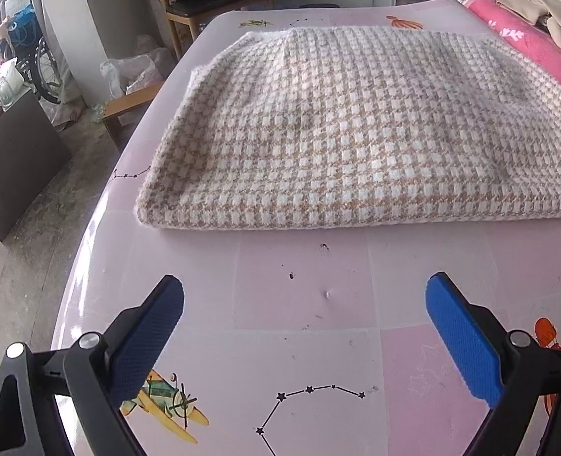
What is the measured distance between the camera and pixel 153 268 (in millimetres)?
235

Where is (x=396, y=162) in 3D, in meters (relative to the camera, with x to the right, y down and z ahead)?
(0.088, -0.049, 0.216)

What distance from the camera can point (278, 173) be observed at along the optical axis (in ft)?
0.806

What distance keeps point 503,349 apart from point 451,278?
0.150 m

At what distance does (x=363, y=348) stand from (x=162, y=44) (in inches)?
71.19

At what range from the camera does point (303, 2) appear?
1.428 m

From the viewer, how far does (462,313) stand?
0.083 m

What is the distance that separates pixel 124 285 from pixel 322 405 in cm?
17.8

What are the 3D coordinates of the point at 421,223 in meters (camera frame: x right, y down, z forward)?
(0.114, -0.002, 0.228)

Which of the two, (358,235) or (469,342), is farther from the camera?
(358,235)

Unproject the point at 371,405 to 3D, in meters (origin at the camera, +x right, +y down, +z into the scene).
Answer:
(0.054, 0.114, 0.163)

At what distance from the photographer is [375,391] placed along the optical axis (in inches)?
6.59

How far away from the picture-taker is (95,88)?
1286 mm

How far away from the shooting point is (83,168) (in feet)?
3.576

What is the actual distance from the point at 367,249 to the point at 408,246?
3.3 cm

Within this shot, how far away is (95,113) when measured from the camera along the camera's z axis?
1.332 meters

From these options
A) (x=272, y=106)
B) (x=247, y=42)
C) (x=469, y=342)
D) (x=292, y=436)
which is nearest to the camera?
(x=469, y=342)

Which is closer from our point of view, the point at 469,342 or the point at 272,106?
the point at 469,342

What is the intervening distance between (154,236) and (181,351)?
10.4 cm

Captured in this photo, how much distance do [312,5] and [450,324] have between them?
5.952 ft

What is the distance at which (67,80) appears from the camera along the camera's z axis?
3.975 ft

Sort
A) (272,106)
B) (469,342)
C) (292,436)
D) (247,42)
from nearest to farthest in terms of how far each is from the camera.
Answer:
(469,342)
(292,436)
(272,106)
(247,42)

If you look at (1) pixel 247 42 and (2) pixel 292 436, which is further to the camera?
(1) pixel 247 42
